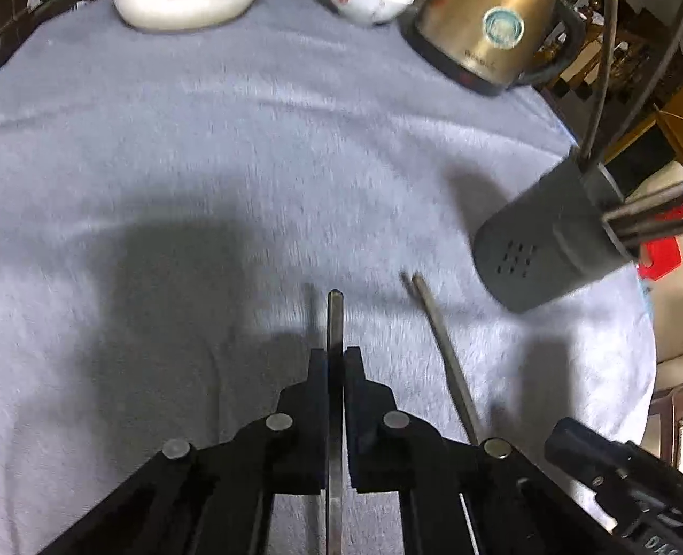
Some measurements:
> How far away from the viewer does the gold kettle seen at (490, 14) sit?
245 mm
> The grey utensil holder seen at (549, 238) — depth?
159 mm
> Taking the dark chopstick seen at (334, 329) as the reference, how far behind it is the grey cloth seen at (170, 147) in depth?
28 mm
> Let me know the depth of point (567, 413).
201 mm
